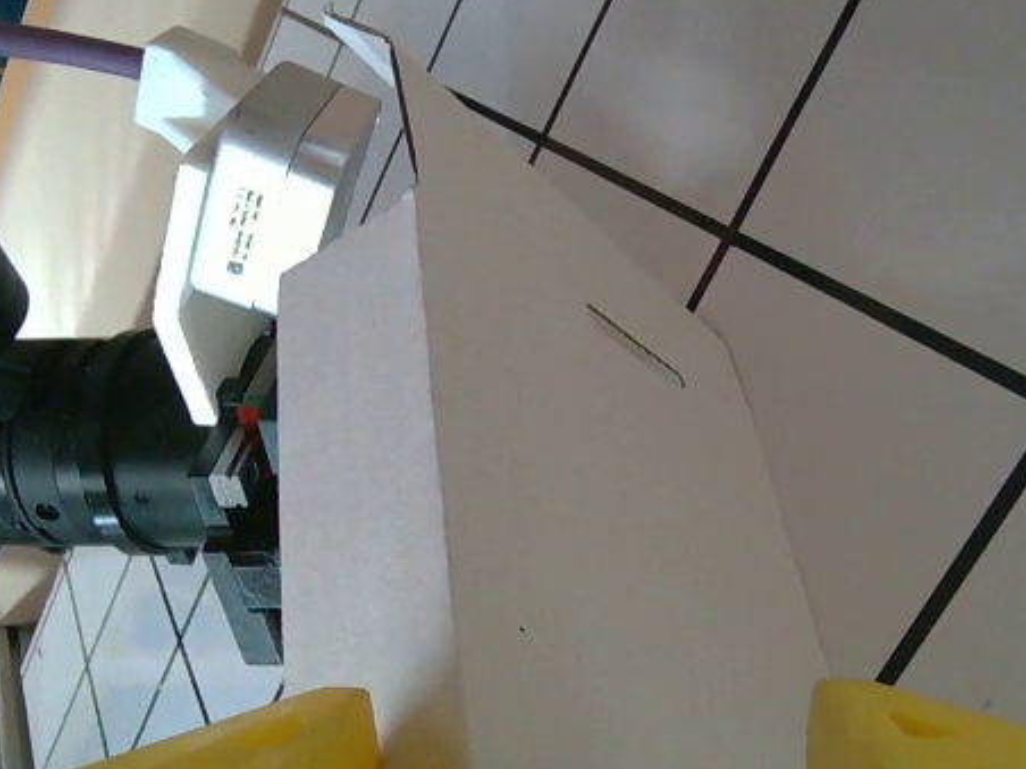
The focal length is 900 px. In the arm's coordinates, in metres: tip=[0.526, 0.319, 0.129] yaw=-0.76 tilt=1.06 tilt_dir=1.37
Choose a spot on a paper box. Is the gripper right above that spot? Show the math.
Paper box: pixel (539, 554)
Spot straight below the gripper: (591, 730)
Offset right in the image ≈ -0.011 m
Offset up in the image ≈ 0.021 m
Image right, in the arm's axes = (cos(yaw), sin(yaw)) = (cos(-0.76), sin(-0.76)) = (0.725, -0.689)
Image up, in the arm's axes = (-sin(yaw), cos(yaw)) = (0.689, 0.725)
Move = offset right × image right + offset up × image up = -0.011 × (0.725, -0.689) + 0.021 × (0.689, 0.725) = (0.006, 0.023) m
New position = tip + move = (0.526, 0.319) + (0.006, 0.023) = (0.532, 0.342) m
Length of the move = √(0.006² + 0.023²) = 0.024 m
Lined up (within 0.02 m)? 0.024 ≥ 0.02, so no
